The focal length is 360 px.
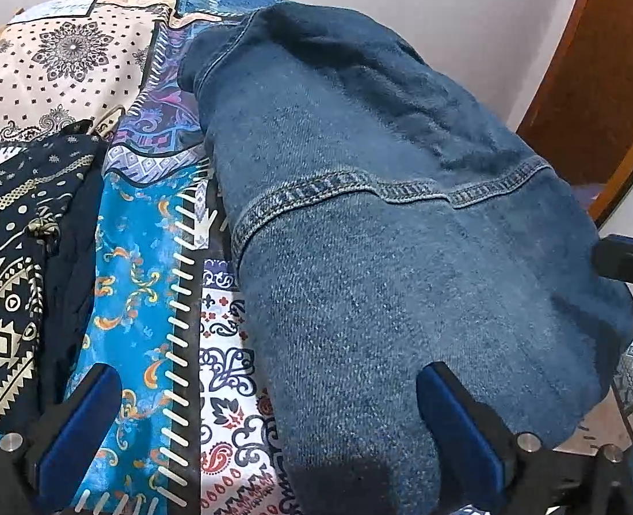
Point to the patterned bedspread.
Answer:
[152,265]

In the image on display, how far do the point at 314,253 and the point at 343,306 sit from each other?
23mm

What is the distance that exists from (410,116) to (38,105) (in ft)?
1.289

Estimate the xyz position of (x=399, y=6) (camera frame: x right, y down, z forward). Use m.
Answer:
(0.402, -1.079, 1.226)

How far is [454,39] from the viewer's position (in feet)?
4.641

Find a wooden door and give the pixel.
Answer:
(624,40)

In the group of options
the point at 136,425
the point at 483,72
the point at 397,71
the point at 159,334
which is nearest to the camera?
the point at 136,425

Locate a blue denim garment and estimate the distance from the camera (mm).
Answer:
(388,253), 135 mm

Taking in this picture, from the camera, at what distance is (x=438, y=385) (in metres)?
0.094

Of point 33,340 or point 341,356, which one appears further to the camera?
point 33,340

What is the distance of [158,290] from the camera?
17.9cm

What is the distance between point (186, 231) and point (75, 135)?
0.220 meters

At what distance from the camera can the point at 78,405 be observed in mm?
69

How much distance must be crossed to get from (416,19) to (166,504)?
1748 mm

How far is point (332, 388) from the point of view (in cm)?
11.0

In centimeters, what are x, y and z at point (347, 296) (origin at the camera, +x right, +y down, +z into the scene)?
(1.1, 1.4, 12.5)

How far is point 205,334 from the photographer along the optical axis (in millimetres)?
167

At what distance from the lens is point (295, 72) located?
195 millimetres

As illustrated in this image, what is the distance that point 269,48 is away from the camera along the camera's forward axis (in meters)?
0.200

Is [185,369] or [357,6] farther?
[357,6]
